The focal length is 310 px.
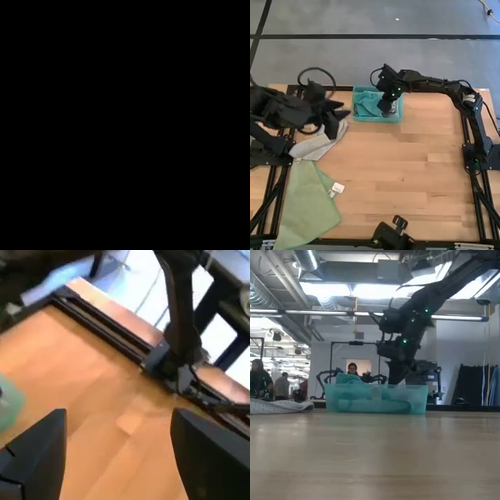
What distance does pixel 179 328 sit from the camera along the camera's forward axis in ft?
2.105

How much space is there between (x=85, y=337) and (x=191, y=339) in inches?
10.69

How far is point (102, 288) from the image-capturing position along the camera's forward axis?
2.354 meters

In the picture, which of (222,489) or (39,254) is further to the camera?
(39,254)

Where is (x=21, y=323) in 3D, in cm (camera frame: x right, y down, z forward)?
(-25.9, -12.9, 73.9)

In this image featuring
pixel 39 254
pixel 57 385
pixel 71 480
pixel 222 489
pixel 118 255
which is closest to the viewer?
pixel 222 489

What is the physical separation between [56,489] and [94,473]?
506mm

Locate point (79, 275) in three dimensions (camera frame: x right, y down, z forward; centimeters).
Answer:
(-35.9, -77.1, 233.4)

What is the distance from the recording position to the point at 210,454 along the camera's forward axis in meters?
0.079

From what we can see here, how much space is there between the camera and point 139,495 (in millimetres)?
574

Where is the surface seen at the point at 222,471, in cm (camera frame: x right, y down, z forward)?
(2.2, 2.2, 7.3)

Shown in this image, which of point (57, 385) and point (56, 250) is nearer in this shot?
point (56, 250)

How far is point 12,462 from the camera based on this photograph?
2.51 inches

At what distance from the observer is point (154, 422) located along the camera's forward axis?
69.5 cm

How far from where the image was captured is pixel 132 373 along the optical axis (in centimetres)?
76.7

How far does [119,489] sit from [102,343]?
380mm

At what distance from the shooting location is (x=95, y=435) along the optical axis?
618mm

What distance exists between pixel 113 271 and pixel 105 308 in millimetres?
1819

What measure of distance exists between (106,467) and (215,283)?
73.8 cm

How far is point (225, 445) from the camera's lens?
0.262 feet

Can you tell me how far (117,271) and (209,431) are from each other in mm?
2665

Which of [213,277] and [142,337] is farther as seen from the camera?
[213,277]

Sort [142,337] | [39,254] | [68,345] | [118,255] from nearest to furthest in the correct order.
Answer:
1. [39,254]
2. [68,345]
3. [142,337]
4. [118,255]
